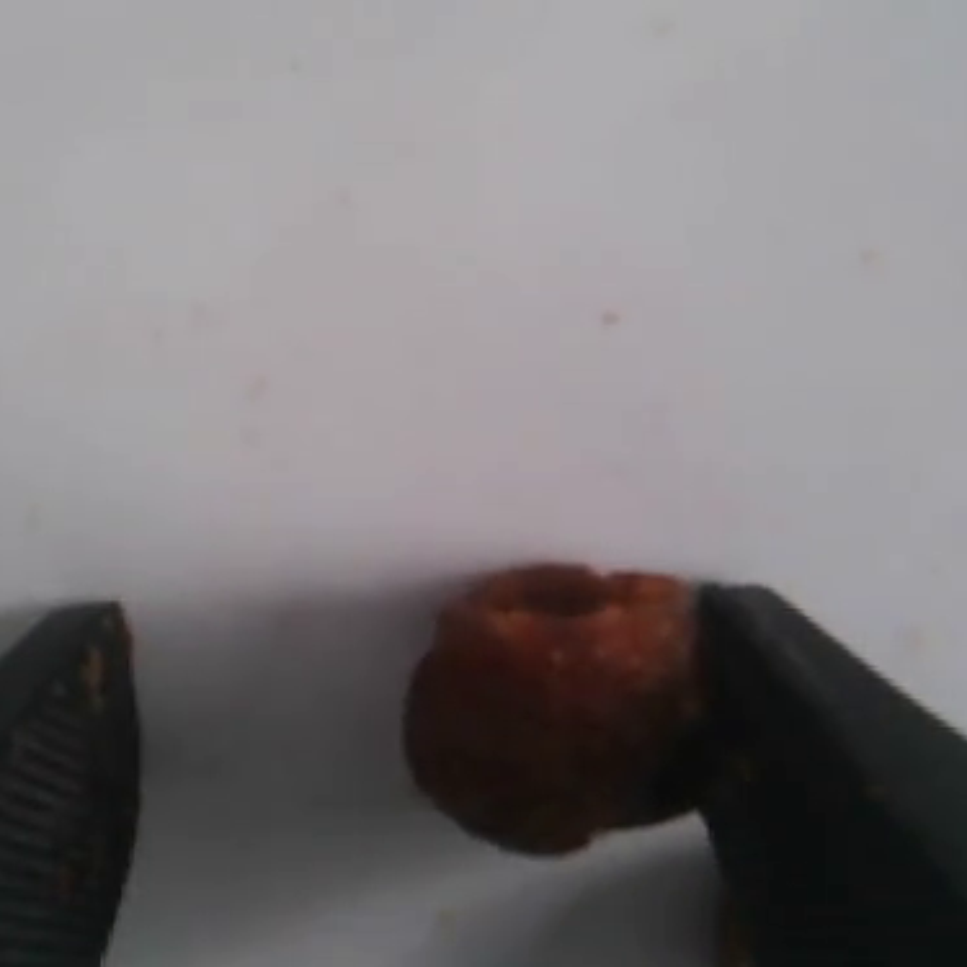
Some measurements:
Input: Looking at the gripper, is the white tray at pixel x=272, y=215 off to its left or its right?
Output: Left.
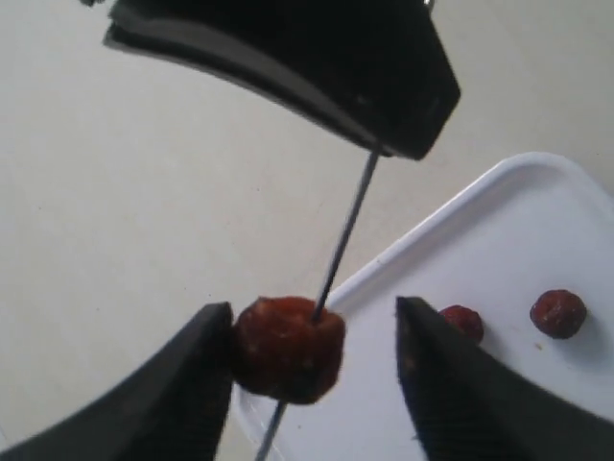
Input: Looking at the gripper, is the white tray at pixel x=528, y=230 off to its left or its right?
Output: Right.
